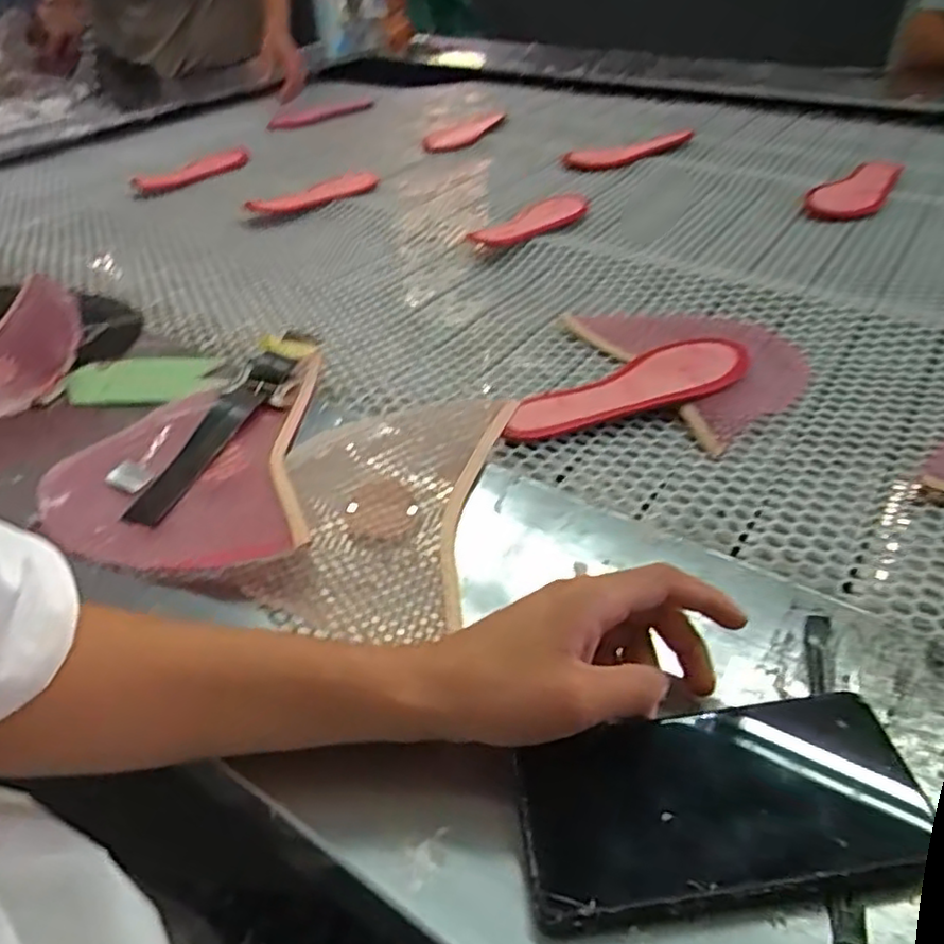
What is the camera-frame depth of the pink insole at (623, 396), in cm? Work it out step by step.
Edges: (510, 418), (747, 355)
True size across the view ≈ 20.2 cm
Size in the image = √((747 - 510)² + (418 - 355)²) = 245 px
Focal length ≈ 720 px
Distance = focal length · true size / size in the image = 720 · 20.2 / 245 = 59.4 cm
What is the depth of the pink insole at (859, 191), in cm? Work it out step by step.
Edges: (806, 215), (903, 167)
True size across the view ≈ 14.2 cm
Size in the image = √((903 - 806)² + (215 - 167)²) = 108 px
Distance = focal length · true size / size in the image = 720 · 14.2 / 108 = 94.7 cm
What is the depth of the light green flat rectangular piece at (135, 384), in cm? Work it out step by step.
Edges: (65, 387), (227, 381)
True size across the view ≈ 13.8 cm
Size in the image = √((227 - 65)² + (387 - 381)²) = 162 px
Distance = focal length · true size / size in the image = 720 · 13.8 / 162 = 61.3 cm
